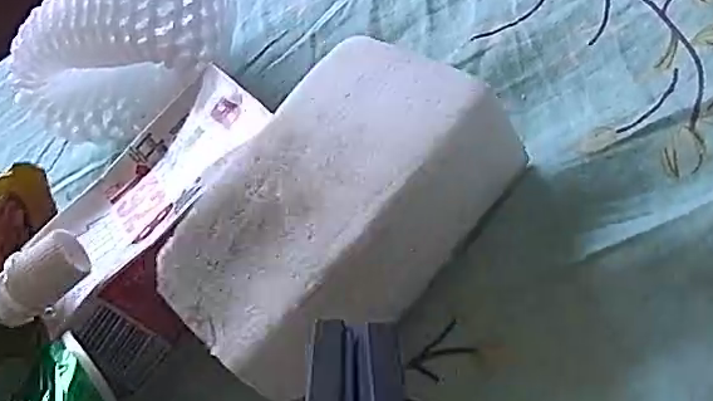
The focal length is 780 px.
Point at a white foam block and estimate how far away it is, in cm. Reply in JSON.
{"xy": [391, 148], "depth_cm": 15.7}
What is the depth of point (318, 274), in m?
0.145
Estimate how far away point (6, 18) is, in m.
1.359
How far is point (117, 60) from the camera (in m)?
0.241
